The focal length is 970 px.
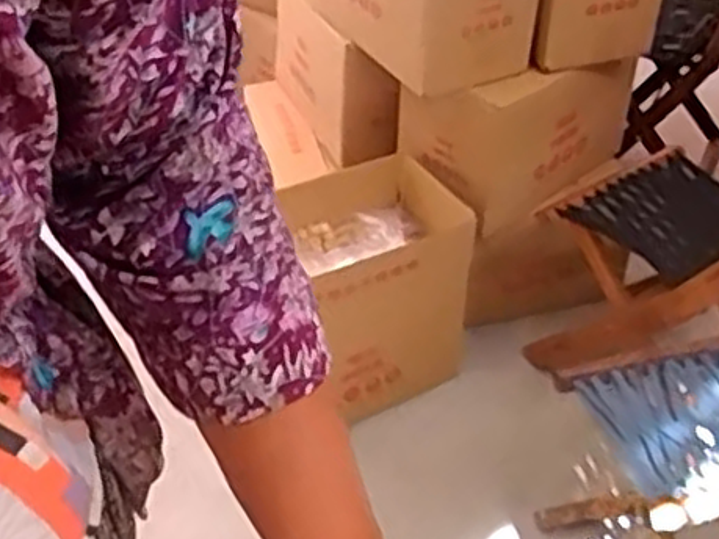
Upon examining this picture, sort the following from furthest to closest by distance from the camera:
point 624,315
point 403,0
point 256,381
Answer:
point 624,315 > point 403,0 > point 256,381

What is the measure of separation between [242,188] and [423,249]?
3.792 ft

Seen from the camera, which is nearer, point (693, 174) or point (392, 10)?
point (392, 10)

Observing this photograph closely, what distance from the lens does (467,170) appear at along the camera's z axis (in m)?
1.470

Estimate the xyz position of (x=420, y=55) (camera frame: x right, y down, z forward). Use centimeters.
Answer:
(8.6, -30.3, 135.4)

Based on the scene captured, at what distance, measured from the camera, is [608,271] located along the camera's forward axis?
148.2cm

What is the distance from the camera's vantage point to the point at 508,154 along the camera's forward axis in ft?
4.881

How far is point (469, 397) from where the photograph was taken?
164.8cm

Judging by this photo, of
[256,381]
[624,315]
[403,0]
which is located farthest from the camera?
[624,315]

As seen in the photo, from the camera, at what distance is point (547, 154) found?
1565 millimetres

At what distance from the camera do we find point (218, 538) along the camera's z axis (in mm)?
1342

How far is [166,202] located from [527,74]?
115.0 centimetres

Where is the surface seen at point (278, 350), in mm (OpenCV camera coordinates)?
(-33, 32, 386)

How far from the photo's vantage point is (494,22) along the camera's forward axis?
1.378 metres

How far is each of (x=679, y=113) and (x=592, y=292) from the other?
0.520 metres

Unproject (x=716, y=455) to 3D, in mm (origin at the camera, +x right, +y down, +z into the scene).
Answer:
(410, 211, 1142)

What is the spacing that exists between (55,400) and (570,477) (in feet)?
3.795

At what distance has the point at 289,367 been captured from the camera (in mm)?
388

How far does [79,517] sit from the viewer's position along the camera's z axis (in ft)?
1.320

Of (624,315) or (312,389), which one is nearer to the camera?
(312,389)

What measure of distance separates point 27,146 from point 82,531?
0.178 m

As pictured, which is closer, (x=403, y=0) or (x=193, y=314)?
(x=193, y=314)

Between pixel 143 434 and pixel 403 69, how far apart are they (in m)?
1.004
